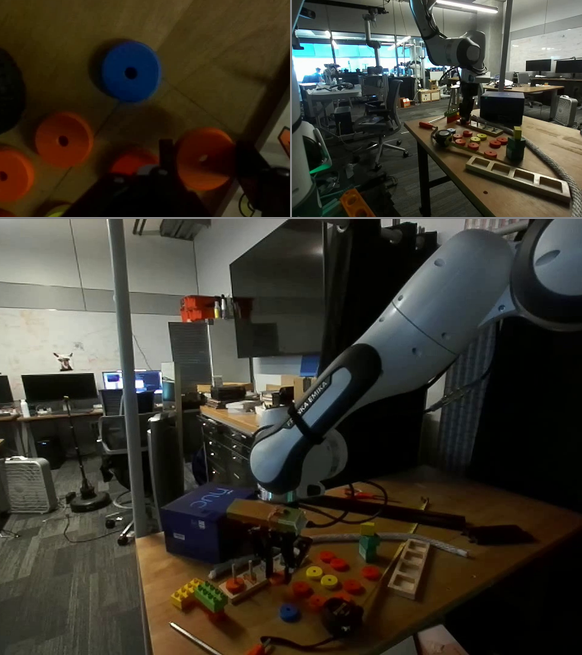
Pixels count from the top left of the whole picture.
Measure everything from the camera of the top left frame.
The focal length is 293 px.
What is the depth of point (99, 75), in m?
0.192
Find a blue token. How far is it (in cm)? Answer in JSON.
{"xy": [131, 87], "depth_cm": 18.5}
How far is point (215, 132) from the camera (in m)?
0.160
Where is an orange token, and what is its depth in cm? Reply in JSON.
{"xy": [202, 172], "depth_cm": 16.3}
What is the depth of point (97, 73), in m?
0.192
